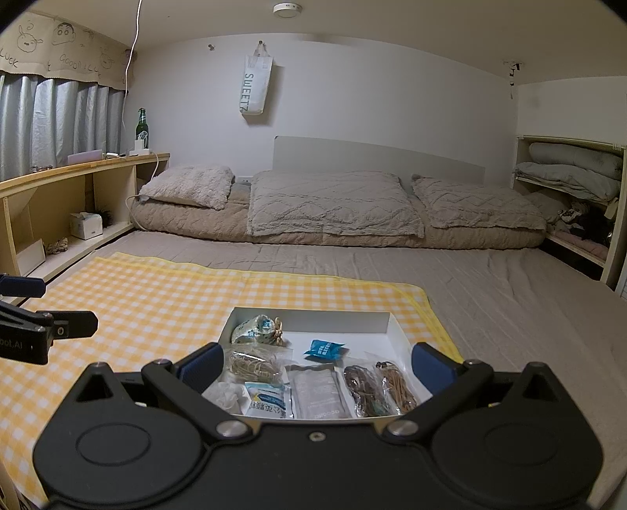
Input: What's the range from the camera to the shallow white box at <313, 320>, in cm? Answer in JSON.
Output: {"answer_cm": 56.8}
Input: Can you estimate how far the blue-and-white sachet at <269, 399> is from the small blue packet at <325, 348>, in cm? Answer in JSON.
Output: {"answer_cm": 15.4}
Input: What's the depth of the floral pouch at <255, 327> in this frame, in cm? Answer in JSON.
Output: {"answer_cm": 49.5}
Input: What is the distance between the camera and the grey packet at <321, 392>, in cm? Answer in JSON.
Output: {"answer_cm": 39.0}
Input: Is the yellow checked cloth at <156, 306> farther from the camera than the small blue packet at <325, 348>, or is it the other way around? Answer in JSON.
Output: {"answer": "yellow checked cloth"}
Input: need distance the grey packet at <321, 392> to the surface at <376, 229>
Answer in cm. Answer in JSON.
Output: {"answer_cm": 82.6}
